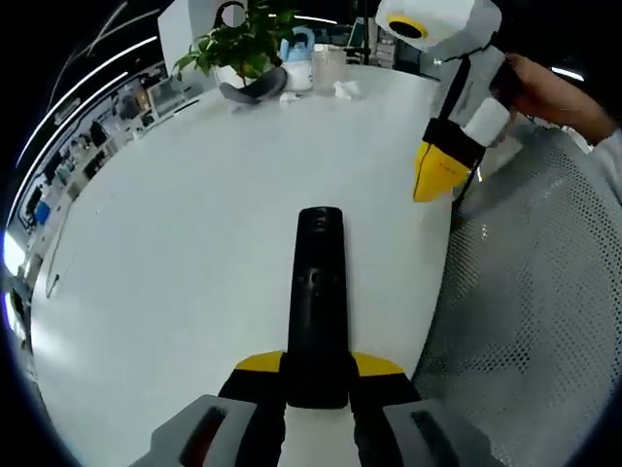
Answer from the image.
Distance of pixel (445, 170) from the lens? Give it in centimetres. Estimated at 10.5 centimetres.
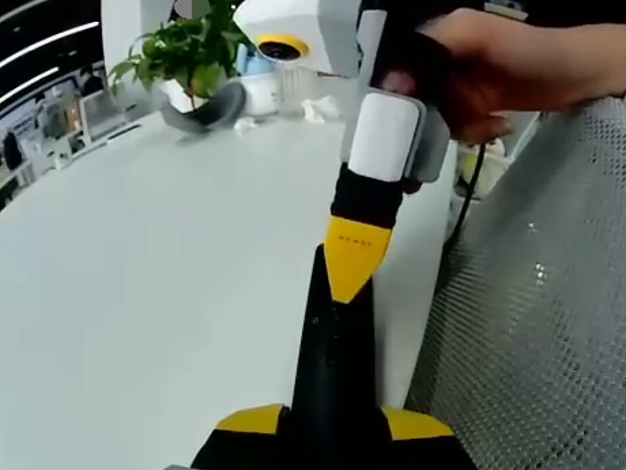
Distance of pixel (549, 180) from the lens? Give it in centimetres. Estimated at 12.0 centimetres.
